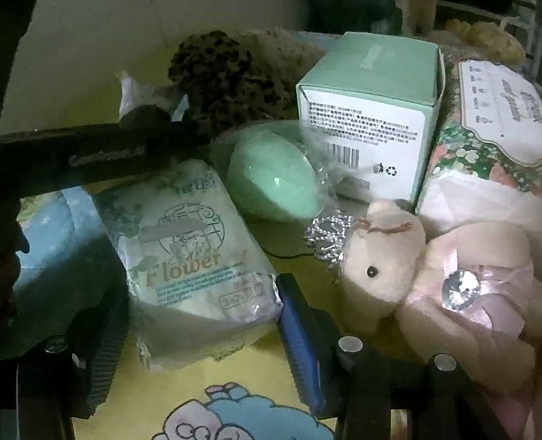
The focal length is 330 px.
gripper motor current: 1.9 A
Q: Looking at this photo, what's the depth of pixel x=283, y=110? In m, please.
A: 0.203 meters
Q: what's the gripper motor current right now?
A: the gripper motor current is 1.9 A.
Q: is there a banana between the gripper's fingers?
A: no, there isn't
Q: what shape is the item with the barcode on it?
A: a rectangular box
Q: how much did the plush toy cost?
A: can't tell from the photo
